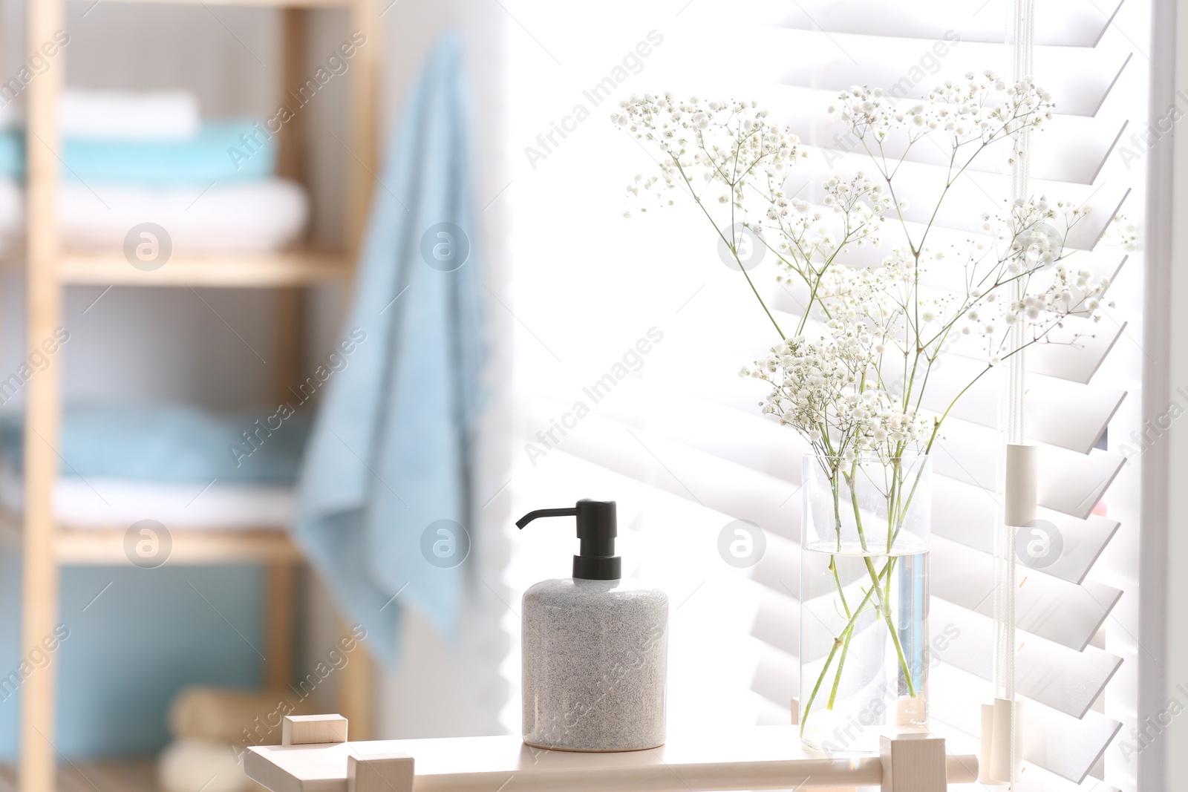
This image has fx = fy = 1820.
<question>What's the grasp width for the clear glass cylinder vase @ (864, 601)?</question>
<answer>roughly 8 cm</answer>
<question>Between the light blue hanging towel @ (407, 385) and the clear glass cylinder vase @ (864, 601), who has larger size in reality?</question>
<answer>the light blue hanging towel</answer>
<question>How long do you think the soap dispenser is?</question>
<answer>roughly 16 cm</answer>
